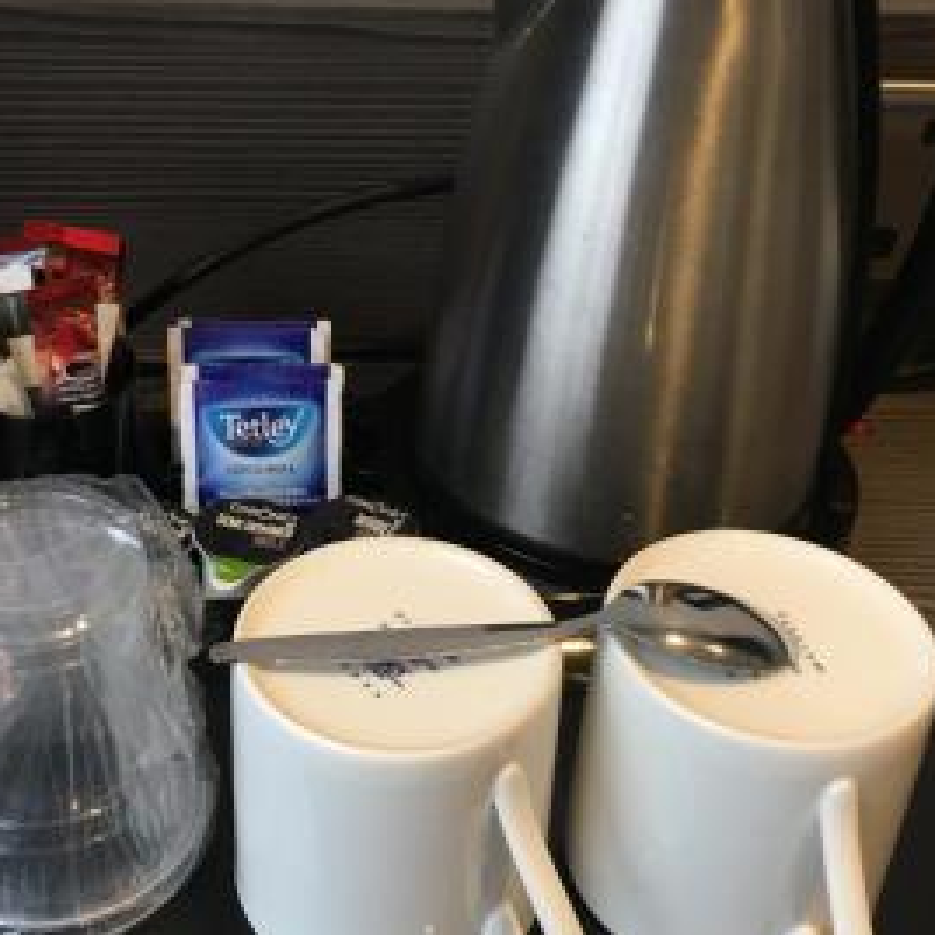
Distance to the black power cord at (277, 235) exceeds distance to the clear drinking glass at (43, 713) by how much? Reply in plain English.
=> The depth gap between the clear drinking glass at (43, 713) and the farther black power cord at (277, 235) is 15.8cm.
What's the z-distance of the white ceramic mug at (402, 786) from the camera? Reply in plain English.
=> The range from the camera to the white ceramic mug at (402, 786) is 55.4cm.
depth of point (828, 19)
Reply in plain English.
=> The distance between the lens and point (828, 19) is 63.6cm.
Tell me which of point (1, 158) and the metal teaspoon is more distant from the lens. Reply in plain English.
=> Of point (1, 158) and the metal teaspoon, the one with the larger depth is point (1, 158).
